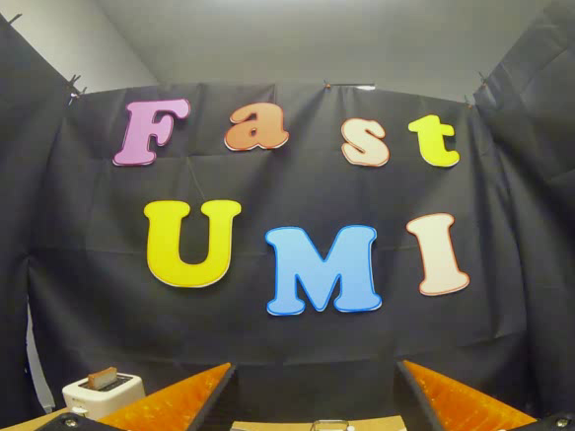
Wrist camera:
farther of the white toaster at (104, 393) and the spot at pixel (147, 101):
The spot at pixel (147, 101)
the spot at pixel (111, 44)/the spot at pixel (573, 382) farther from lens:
The spot at pixel (111, 44)
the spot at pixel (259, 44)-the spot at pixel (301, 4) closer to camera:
The spot at pixel (301, 4)
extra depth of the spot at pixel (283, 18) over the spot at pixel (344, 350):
149 cm
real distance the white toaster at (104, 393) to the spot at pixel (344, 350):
63 cm
